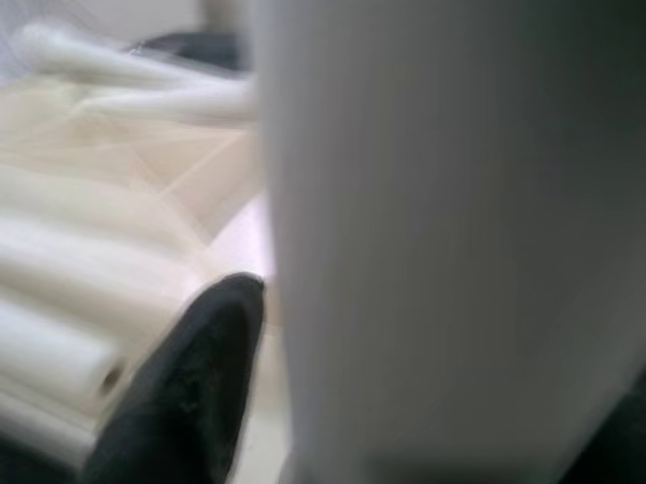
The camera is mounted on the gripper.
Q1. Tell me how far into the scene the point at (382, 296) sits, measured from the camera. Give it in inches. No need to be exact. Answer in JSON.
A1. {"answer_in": 2}

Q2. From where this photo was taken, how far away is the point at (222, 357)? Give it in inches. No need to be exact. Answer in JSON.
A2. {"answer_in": 3}

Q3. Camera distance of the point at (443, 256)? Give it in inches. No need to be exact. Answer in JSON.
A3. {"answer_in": 2}

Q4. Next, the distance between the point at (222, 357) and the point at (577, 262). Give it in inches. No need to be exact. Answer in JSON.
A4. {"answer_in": 2}

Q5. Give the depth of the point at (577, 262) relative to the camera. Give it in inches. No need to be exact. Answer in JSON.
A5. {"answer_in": 2}

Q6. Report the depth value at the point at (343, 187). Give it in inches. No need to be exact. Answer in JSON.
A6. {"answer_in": 2}

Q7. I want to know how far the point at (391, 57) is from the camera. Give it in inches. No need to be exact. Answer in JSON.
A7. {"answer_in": 2}

